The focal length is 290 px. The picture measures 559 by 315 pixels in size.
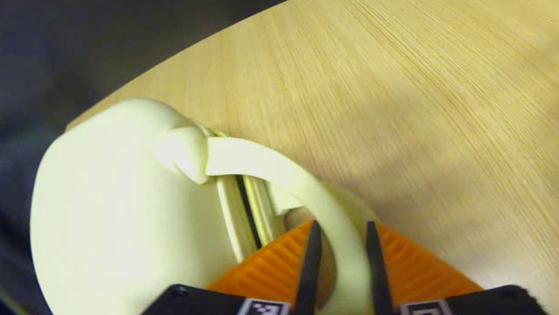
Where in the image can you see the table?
(490, 115)

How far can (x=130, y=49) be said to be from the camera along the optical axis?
1.209 ft

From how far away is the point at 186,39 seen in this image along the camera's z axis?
0.38 meters

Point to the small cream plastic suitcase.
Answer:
[124,223]

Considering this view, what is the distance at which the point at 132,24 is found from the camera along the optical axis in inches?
12.85

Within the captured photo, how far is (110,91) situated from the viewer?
45.2 cm

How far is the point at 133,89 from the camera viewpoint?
0.44 m

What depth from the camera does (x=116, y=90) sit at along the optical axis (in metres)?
0.45

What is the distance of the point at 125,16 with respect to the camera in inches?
12.19

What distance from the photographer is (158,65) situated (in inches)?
16.70
